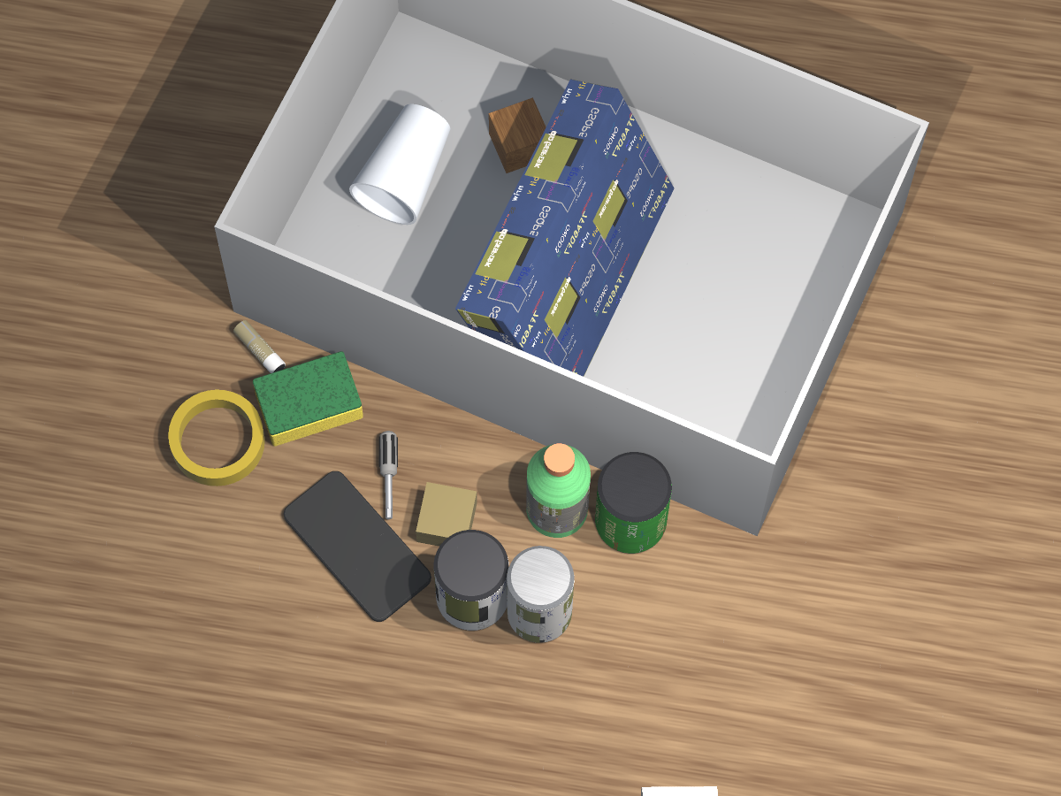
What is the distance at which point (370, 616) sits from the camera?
9.952ft

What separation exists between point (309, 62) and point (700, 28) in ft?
1.611

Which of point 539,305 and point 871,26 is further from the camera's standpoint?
point 871,26

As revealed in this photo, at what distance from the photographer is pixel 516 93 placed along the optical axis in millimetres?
3244

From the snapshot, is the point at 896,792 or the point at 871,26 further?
the point at 871,26

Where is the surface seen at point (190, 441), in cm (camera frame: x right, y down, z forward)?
(-35.3, 4.5, 310.2)

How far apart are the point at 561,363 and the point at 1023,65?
0.638 meters

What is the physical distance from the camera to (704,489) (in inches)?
118.56

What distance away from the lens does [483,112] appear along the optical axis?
127.37 inches

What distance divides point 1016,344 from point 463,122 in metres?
0.638

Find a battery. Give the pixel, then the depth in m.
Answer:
[259, 347], 3.120 m

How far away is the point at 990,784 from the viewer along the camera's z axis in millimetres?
2977

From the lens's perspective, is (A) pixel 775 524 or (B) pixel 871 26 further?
(B) pixel 871 26

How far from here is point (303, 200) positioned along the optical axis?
10.489 feet

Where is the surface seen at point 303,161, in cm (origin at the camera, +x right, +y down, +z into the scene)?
(-23.9, -24.9, 315.0)

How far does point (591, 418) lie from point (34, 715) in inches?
24.92

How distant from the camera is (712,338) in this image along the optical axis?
10.311 ft

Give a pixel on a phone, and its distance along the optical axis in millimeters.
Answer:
(357,546), 3054 millimeters

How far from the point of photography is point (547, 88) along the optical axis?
3.246 meters
